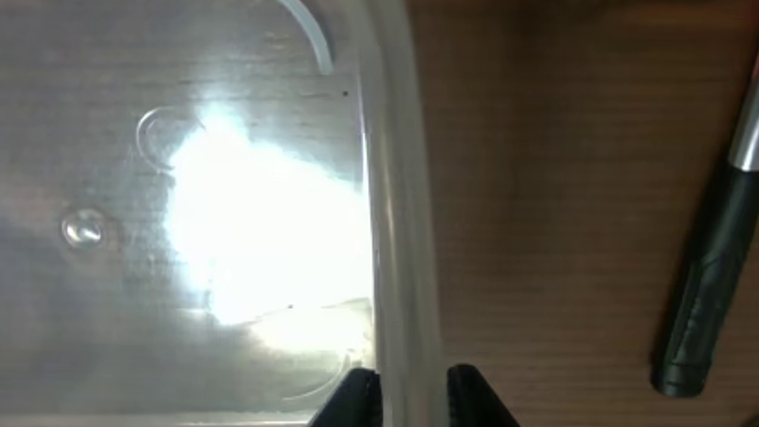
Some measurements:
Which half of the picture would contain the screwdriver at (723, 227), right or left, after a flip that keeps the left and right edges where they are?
right
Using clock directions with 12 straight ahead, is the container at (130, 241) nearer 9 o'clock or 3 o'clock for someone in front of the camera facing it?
3 o'clock
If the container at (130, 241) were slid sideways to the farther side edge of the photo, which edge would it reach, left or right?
right
